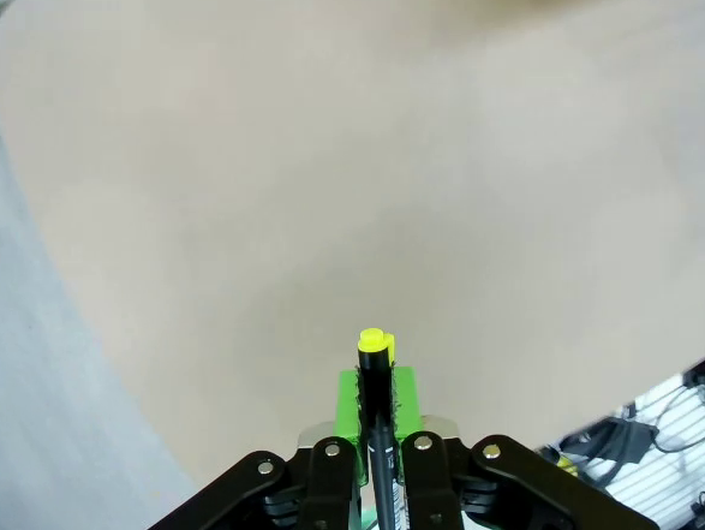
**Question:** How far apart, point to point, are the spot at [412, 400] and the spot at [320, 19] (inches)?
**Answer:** 9.9 in or so.

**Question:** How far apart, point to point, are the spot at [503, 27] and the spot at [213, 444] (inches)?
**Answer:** 16.6 in or so.

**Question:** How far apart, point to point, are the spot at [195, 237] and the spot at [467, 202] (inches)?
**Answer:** 7.9 in or so.

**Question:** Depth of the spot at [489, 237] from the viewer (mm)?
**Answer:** I'd estimate 294 mm.

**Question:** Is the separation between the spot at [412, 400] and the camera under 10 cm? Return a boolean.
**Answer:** False

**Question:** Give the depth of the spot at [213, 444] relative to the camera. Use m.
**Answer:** Looks like 0.371 m.

